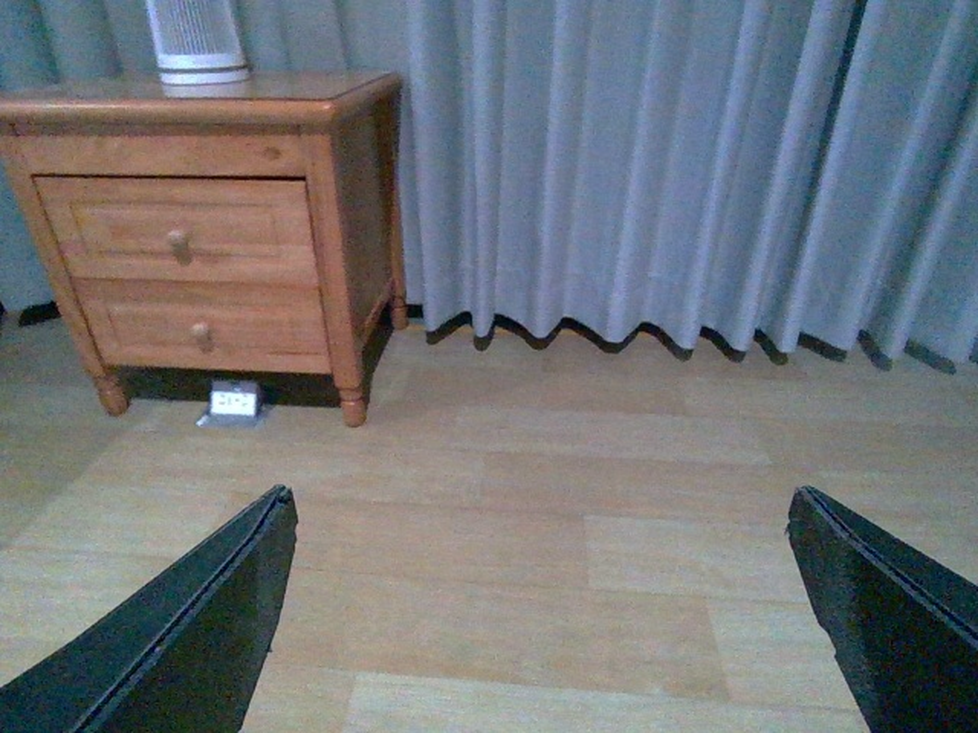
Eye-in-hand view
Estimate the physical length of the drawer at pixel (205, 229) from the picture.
~36.6 centimetres
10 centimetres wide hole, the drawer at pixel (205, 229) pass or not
no
